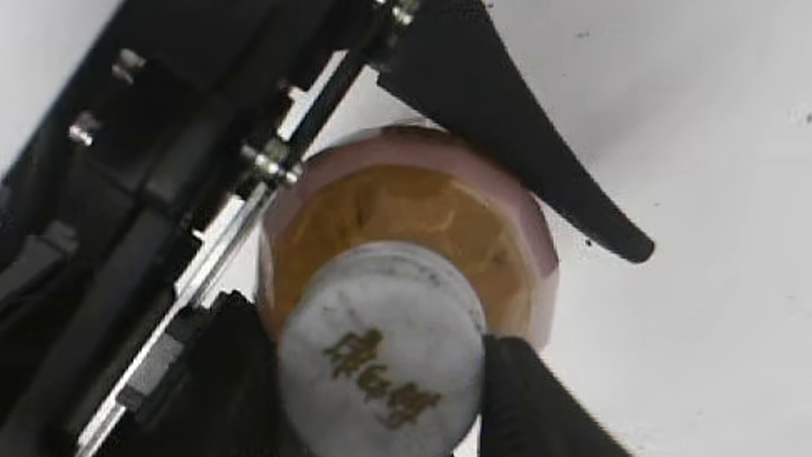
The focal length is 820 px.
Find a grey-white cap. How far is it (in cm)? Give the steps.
Pixel: (380, 341)
Edge pixels: (279, 361), (482, 361)
Span in pixels = 482 - 279 = 203 px
Physical span: about 2.7 cm
Distance from the camera = focal length * physical span / span in pixels = 820 * 2.7 / 203 = 10.9 cm
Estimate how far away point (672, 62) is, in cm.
31.2
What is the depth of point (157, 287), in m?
0.162
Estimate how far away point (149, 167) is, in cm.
12.7
